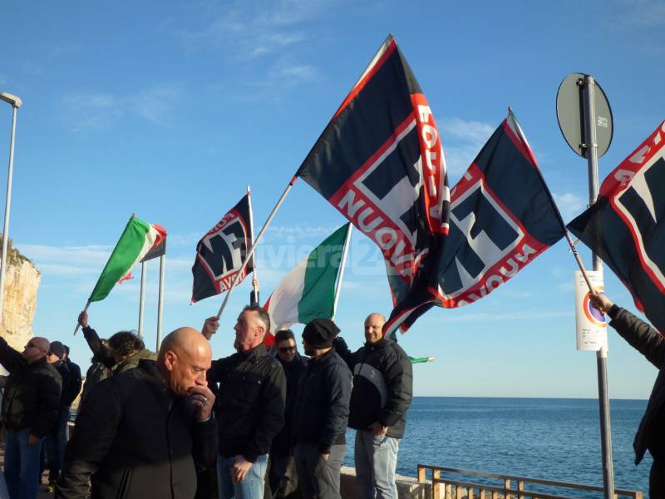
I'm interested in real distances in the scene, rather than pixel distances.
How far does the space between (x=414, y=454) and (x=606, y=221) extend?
225 ft

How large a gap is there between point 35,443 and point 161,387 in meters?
4.50

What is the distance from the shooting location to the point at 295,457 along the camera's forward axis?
21.6 ft

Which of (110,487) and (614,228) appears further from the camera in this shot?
(614,228)

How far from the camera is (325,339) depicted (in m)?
6.64

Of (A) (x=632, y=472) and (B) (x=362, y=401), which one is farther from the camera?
(A) (x=632, y=472)

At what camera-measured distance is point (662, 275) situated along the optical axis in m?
5.49

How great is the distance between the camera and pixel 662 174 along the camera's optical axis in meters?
5.75

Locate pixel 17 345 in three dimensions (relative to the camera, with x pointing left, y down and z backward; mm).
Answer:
(23194, 7078, -57844)

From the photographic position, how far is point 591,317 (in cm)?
582

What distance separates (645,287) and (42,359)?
18.0 feet

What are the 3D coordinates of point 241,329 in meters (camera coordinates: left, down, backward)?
(0.69, 0.61, -5.98)

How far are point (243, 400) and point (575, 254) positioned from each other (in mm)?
2637

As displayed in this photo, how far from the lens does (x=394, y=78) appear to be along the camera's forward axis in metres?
6.91

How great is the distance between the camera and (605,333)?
5875 mm

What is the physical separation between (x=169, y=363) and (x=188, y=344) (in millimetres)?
125

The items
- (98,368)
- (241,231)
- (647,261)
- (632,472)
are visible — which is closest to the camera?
(647,261)

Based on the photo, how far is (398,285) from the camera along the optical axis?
22.8ft

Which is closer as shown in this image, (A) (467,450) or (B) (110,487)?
(B) (110,487)

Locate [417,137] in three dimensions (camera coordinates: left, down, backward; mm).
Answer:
(-728, -956, -6707)

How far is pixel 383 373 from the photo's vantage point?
703 cm

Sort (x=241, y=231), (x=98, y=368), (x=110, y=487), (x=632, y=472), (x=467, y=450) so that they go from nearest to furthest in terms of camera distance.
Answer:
1. (x=110, y=487)
2. (x=98, y=368)
3. (x=241, y=231)
4. (x=632, y=472)
5. (x=467, y=450)

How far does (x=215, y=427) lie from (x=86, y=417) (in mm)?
610
